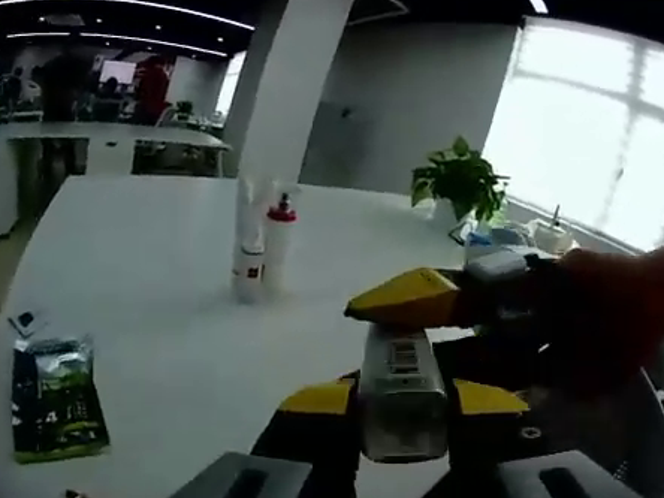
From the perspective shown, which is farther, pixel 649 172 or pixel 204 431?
pixel 649 172

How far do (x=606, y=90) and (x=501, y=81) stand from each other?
0.955 m

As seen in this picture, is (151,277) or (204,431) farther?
(151,277)

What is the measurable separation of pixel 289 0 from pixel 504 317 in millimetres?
3099

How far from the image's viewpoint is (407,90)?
2893 mm

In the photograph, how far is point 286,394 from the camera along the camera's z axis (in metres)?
0.307

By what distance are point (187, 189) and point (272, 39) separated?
86.77 inches

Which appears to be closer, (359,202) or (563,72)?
(359,202)

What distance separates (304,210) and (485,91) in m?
2.314

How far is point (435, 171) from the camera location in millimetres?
1185

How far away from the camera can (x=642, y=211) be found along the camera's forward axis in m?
1.470

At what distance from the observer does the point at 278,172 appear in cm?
308.5

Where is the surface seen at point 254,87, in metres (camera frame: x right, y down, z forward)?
(-0.766, -1.436, 2.567)

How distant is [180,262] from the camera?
20.05 inches

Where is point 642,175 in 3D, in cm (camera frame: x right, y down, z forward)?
(225.1, -53.9, 143.8)

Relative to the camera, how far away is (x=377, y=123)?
3182mm

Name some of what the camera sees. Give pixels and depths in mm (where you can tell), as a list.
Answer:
- potted plant [458,177]: 1121 mm
- small silvery-white bottle [400,376]: 92 mm
- green packet [59,397]
- white table [160,290]: 416 mm

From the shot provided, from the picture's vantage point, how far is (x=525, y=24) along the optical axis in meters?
1.949
